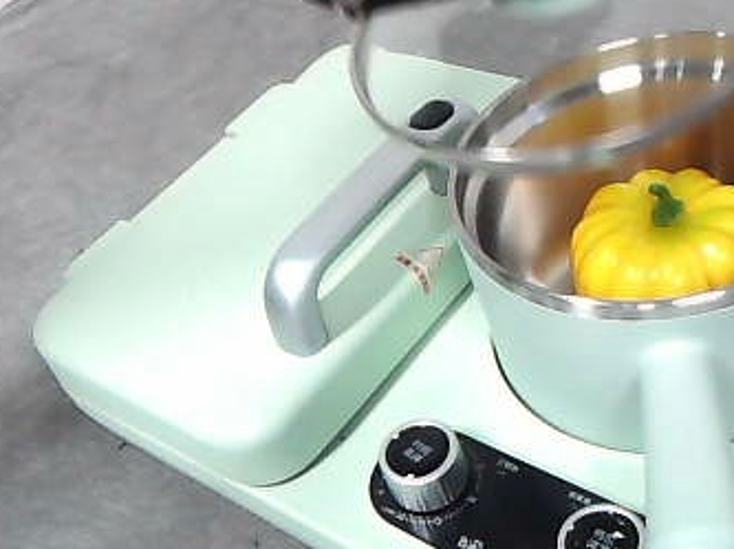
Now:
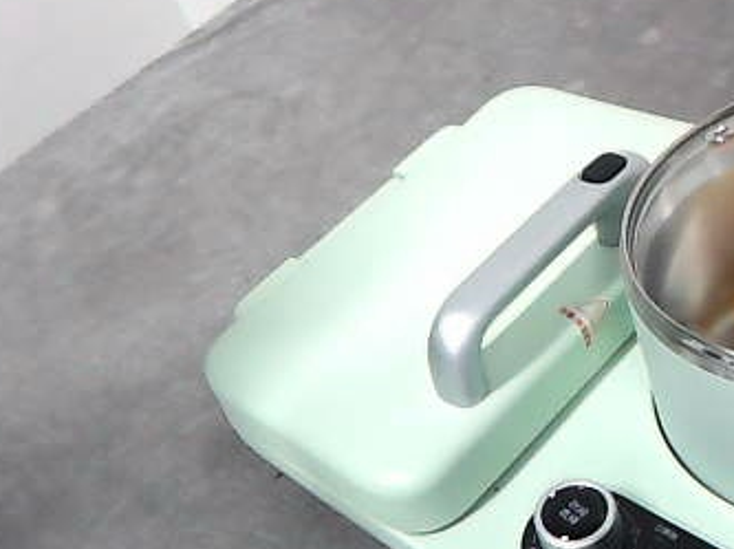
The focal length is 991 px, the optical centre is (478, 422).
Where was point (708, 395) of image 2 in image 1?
[539, 330]
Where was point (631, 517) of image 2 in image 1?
[473, 452]
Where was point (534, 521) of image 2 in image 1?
[380, 464]
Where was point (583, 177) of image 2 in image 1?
[411, 124]
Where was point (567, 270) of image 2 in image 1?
[401, 217]
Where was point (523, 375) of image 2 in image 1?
[363, 324]
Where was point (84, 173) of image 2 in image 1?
out of view
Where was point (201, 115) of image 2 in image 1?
[24, 85]
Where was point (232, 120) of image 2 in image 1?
[57, 89]
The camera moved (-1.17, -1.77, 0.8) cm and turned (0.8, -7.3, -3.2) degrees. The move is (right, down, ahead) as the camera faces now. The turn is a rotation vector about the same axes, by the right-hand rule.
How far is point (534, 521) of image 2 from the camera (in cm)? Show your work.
Match in image 1: (380, 464)
Lens distortion: small
Without the rotation = (380, 464) rotated by (-0.8, 7.3, 3.2) degrees = (504, 476)
Disparity in y = 476 - 521 = -45 px
Pixels from centre = 476 - 422 = 54 px
Depth = (focal length * move down - pixels from centre * move ahead) / disparity = (991 * (-1.77) - 54 * 0.8) / (-45) = (-1754.07 - 43.2) / (-45) = -1797.27 / (-45) = 39.9 cm
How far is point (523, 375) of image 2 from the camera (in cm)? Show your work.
Match in image 1: (363, 324)
Lens distortion: small
Without the rotation = (363, 324) rotated by (-0.8, 7.3, 3.2) degrees = (495, 336)
Disparity in y = 336 - 375 = -39 px
Pixels from centre = 336 - 422 = -86 px
Depth = (focal length * move down - pixels from centre * move ahead) / disparity = (991 * (-1.77) - (-86) * 0.8) / (-39) = (-1754.07 - (-68.8)) / (-39) = -1685.27 / (-39) = 43.2 cm
